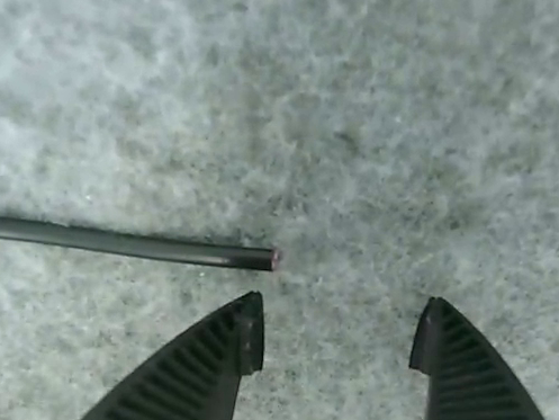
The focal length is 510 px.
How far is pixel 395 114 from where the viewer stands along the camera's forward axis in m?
0.108

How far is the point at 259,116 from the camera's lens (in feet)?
0.362

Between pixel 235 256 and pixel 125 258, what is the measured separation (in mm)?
27

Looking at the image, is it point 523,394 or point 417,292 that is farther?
point 417,292

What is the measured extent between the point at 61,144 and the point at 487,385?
10.2 cm

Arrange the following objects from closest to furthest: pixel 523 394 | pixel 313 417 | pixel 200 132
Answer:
1. pixel 523 394
2. pixel 200 132
3. pixel 313 417

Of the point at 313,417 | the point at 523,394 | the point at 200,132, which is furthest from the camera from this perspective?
the point at 313,417

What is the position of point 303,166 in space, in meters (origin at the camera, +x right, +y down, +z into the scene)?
(0.005, -0.010, 0.113)

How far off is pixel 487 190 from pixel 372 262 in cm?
3.1

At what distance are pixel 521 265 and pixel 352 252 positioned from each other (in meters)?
0.040

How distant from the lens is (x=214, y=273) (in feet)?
0.407

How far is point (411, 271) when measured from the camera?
120mm

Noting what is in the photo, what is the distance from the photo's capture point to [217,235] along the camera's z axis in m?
0.120

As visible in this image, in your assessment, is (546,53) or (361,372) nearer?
(546,53)

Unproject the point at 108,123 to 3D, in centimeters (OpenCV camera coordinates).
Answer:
(-3.7, -1.9, 11.3)

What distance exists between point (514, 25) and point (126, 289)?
0.345 feet

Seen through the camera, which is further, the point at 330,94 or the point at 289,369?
the point at 289,369

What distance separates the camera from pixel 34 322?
13.2 centimetres

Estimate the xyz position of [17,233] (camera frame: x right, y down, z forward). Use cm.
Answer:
(-6.1, 0.6, 12.3)

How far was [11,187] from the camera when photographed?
0.120 meters

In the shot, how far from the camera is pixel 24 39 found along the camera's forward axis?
0.109 meters

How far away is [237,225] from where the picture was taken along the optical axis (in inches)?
4.70
